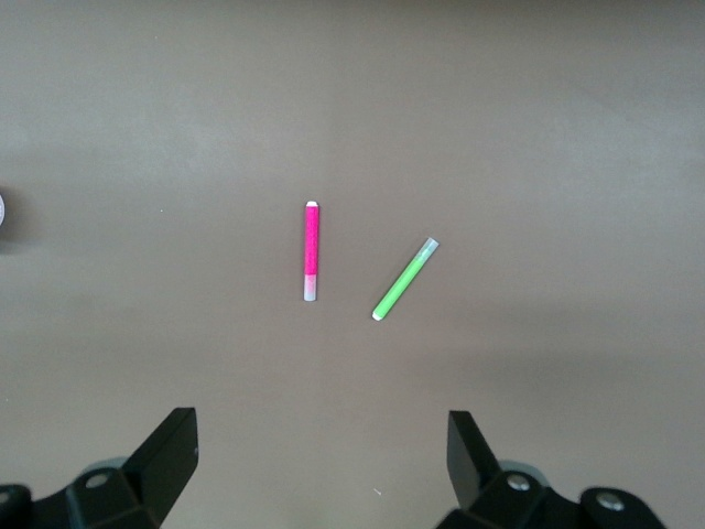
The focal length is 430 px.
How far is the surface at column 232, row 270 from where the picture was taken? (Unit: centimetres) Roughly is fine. 59 centimetres.
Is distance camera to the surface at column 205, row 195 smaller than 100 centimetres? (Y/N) Y.
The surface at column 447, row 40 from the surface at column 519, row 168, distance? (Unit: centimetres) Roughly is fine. 19 centimetres.
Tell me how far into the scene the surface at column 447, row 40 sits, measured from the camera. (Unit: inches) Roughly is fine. 21 inches.
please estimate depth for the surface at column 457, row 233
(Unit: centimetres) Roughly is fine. 57 centimetres.
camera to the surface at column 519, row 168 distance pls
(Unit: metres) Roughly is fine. 0.56 metres.
